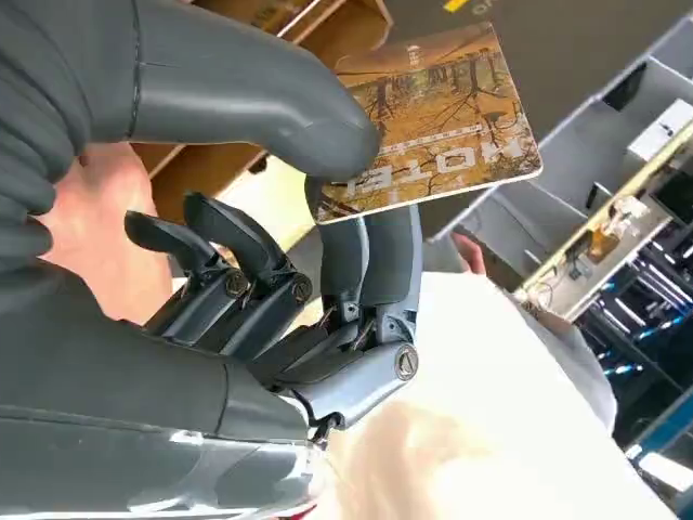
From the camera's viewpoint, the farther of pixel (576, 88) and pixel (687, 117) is pixel (687, 117).
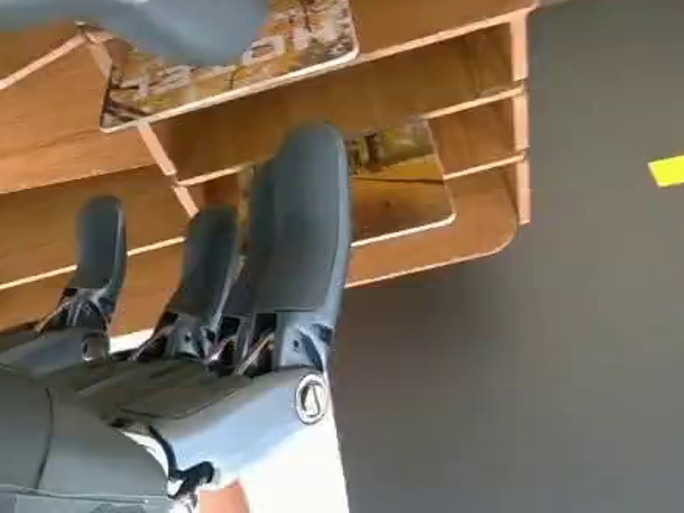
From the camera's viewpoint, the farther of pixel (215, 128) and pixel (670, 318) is pixel (670, 318).
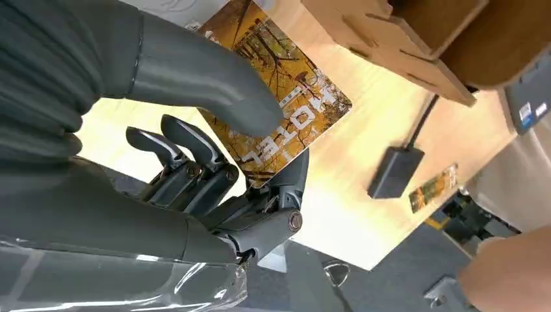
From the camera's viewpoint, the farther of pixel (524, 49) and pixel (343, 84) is pixel (343, 84).
